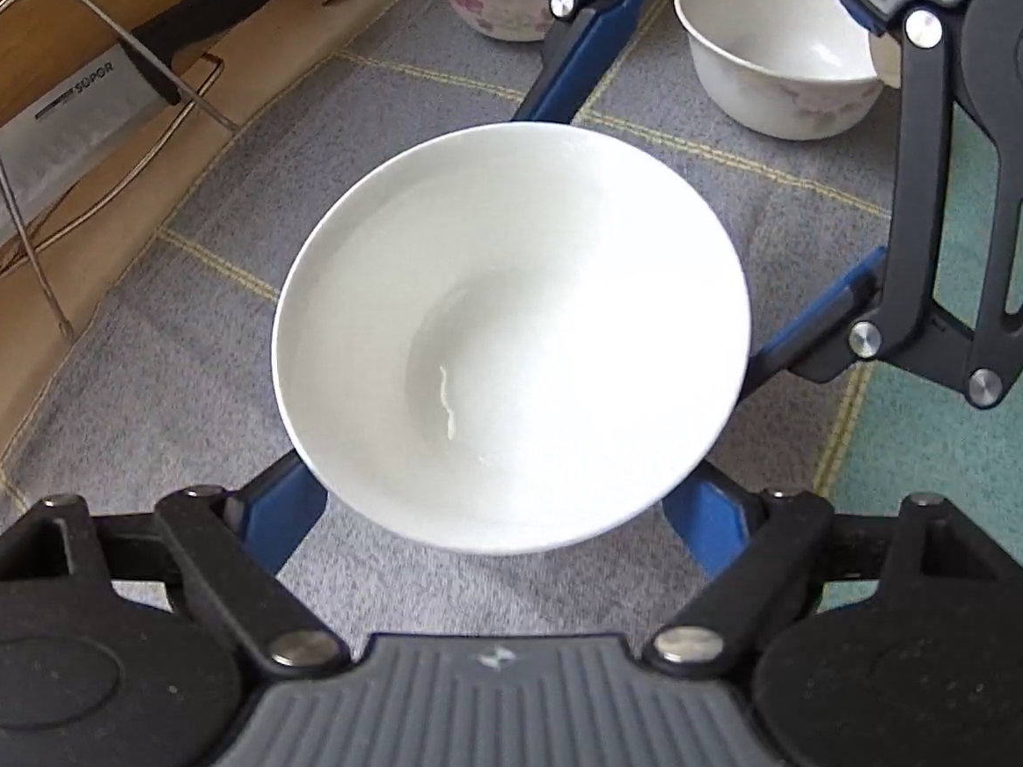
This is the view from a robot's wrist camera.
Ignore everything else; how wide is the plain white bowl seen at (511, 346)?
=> 0.104 m
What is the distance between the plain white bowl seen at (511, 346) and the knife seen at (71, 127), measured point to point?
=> 0.236 m
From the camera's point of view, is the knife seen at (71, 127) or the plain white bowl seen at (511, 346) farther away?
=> The knife
